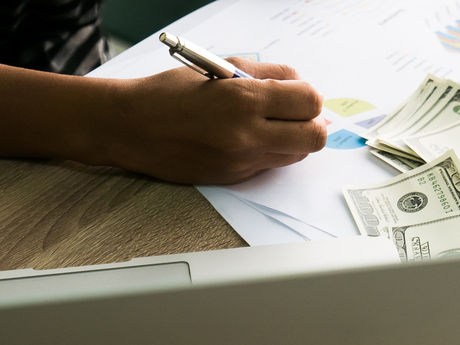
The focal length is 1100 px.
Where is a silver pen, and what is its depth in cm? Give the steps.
Pixel: (201, 59)
Edges: (159, 39), (254, 79)
Size in pixels = √((254 − 159)² + (79 − 39)²) = 103 px
Real size ≈ 5.9 cm
Depth = focal length × real size ÷ size in pixels = 1100 × 5.9 ÷ 103 = 63.0 cm
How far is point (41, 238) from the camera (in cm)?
60.5
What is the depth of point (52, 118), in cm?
65.0
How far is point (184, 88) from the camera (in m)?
0.645
